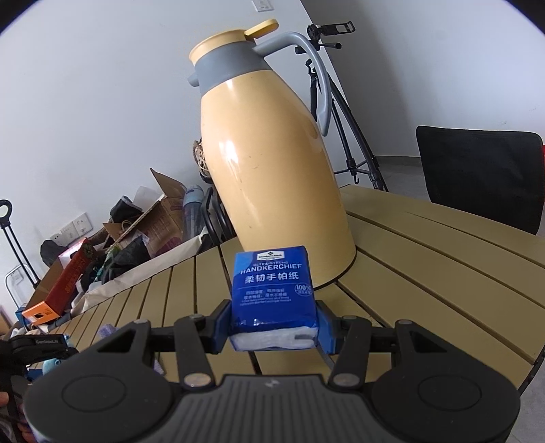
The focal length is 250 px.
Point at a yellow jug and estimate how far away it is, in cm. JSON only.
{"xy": [273, 164], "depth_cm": 23.5}
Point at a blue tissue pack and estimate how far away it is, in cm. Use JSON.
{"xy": [273, 290], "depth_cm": 14.2}
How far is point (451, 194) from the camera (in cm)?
46.7
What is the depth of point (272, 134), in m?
0.226
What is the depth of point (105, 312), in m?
0.458
